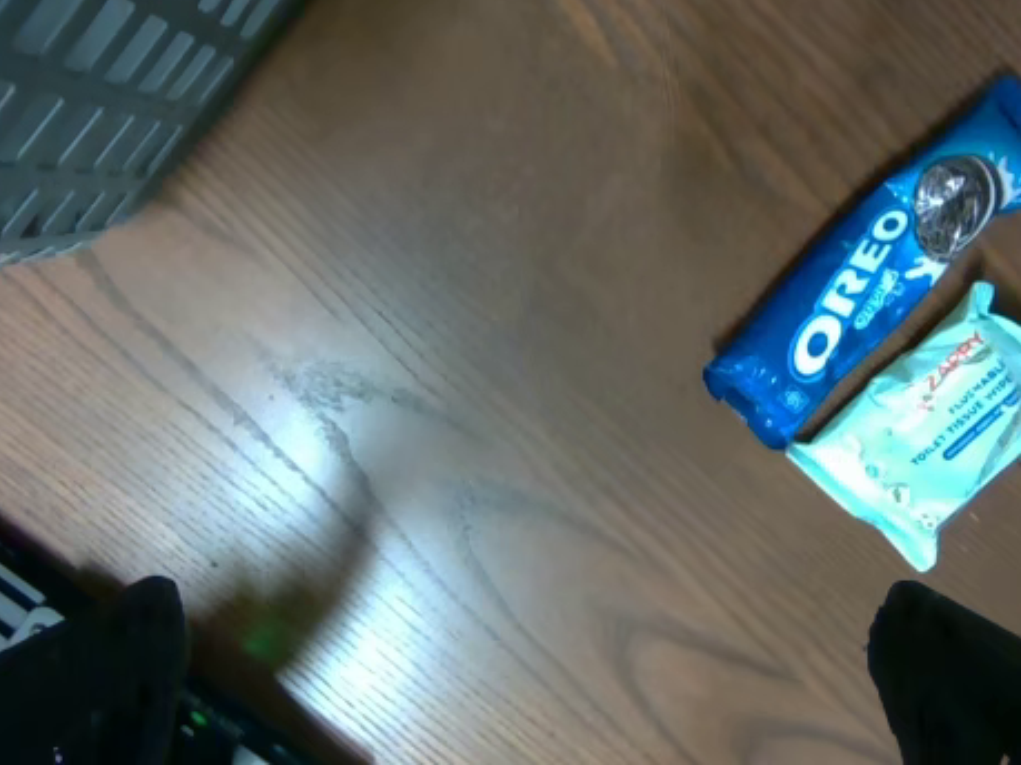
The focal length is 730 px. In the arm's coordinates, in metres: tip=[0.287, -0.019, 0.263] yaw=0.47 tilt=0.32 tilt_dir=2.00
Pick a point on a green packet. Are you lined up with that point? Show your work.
Green packet: pixel (979, 394)
Going straight down, the gripper lands at: (515, 359)
Gap right in the picture ~ 0.209 m
Gap up in the picture ~ -0.008 m
Picture right, in the arm's axes = (cos(yaw), sin(yaw)) = (cos(0.47), sin(0.47)) = (0.892, 0.453)
Picture up, in the arm's axes = (-sin(yaw), cos(yaw)) = (-0.453, 0.892)
Move = gap right * picture right + gap up * picture up = 0.209 * (0.892, 0.453) + (-0.008) * (-0.453, 0.892) = (0.190, 0.088) m
Target = tip + move = (0.287, -0.019) + (0.190, 0.088) = (0.477, 0.069) m
Length of the move = sqrt(0.190**2 + 0.088**2) = 0.209 m
Lined up (within 0.02 m)? 0.209 >= 0.02, so no
